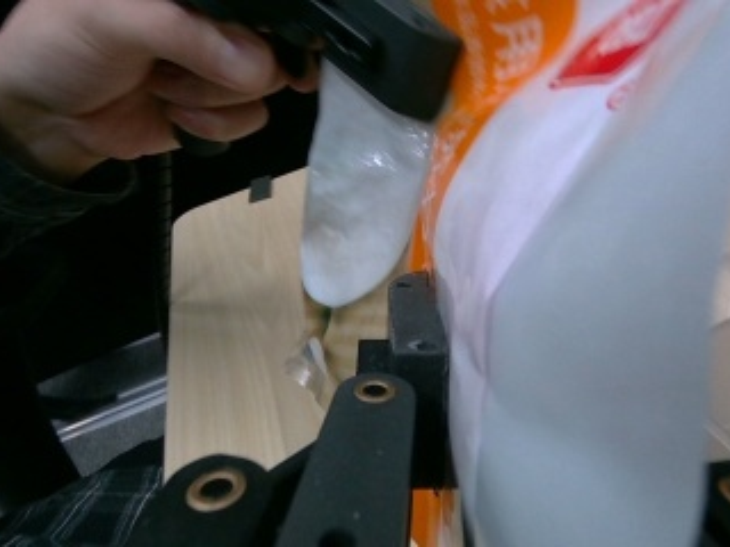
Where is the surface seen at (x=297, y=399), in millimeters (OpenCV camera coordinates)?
(-35, 67, 263)

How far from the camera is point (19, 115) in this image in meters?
0.20

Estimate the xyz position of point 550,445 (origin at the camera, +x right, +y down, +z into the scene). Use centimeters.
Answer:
(2.3, 2.1, 6.1)

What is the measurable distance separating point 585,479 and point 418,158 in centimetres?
9.8

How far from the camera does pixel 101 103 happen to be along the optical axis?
18.7cm

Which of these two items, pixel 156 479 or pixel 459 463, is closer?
pixel 459 463

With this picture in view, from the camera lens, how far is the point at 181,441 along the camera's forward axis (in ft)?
0.86

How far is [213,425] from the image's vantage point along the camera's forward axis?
0.867 feet

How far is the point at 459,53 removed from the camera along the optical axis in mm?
115

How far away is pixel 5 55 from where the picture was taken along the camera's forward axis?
0.590 feet

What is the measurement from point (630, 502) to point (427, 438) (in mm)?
34

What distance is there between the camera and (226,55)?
146mm

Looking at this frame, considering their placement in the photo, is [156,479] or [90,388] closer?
[156,479]

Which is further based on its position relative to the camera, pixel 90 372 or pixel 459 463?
pixel 90 372

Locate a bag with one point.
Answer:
[591,283]

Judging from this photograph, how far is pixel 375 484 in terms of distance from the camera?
5.5cm

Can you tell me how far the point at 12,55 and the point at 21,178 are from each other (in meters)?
0.06

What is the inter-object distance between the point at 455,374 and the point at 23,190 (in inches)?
8.82
